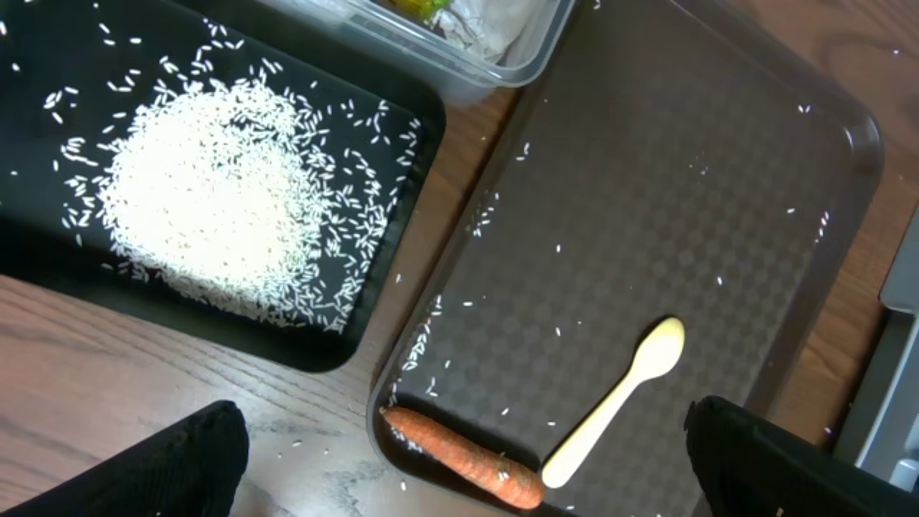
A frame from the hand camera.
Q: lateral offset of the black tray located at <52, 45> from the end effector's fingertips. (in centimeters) Left by 24.1 cm.
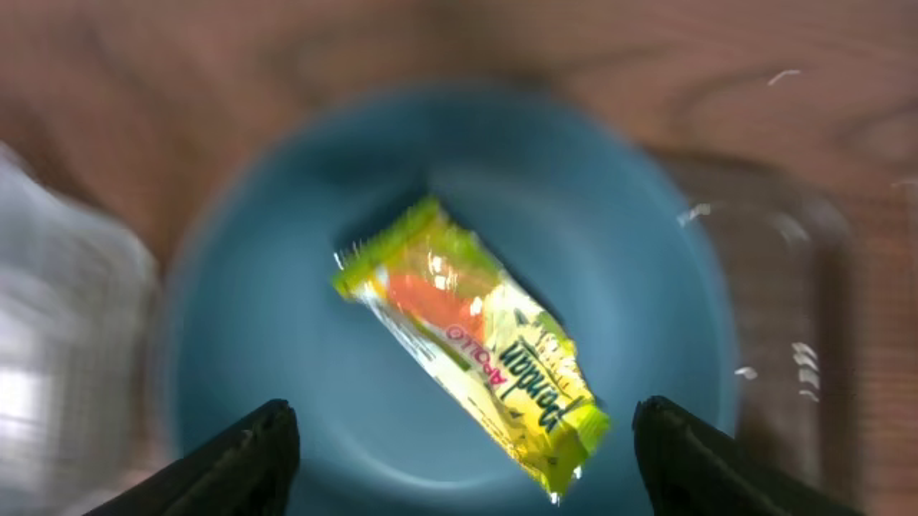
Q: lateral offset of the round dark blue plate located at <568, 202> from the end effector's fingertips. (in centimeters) Right by 4.7 cm.
